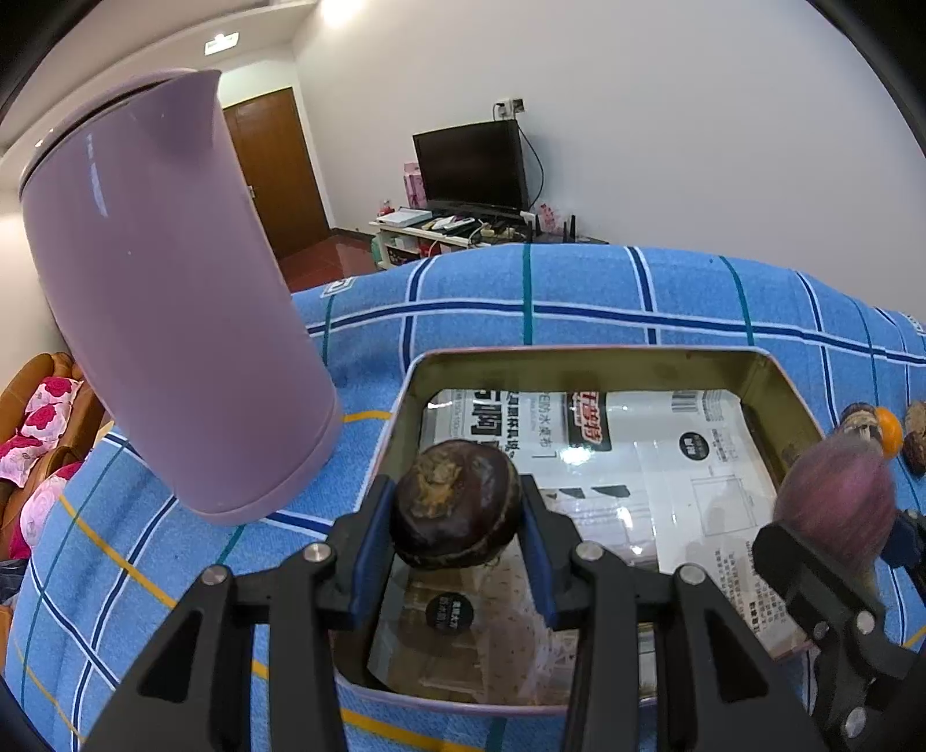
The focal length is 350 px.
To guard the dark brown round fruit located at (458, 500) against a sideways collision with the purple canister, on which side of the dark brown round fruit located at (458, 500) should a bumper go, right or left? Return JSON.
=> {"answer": "left"}
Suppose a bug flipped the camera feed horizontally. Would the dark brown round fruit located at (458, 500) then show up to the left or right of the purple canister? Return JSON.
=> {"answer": "left"}
